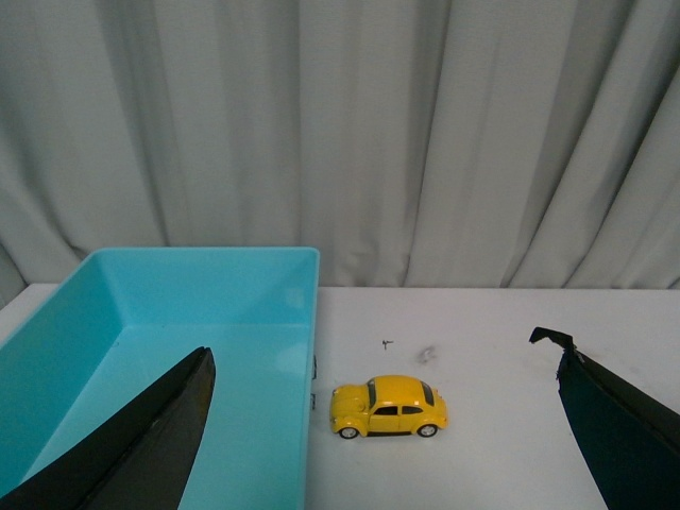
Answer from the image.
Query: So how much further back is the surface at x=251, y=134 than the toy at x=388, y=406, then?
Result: About 83 mm.
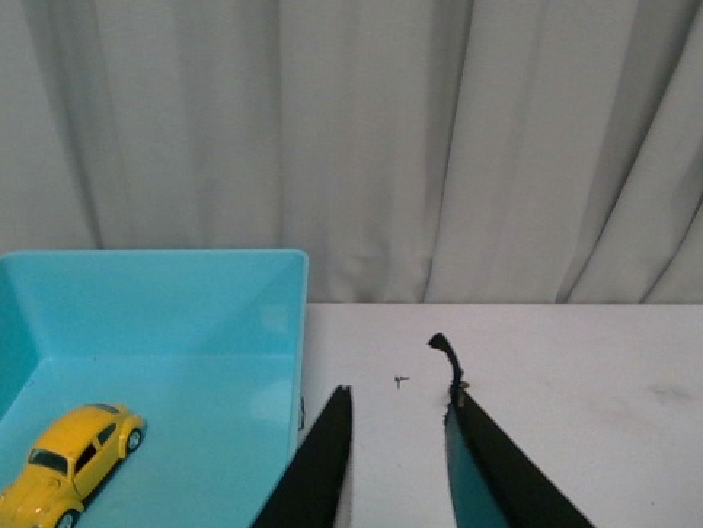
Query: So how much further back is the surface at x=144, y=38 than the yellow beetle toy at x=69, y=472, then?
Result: About 68 mm.
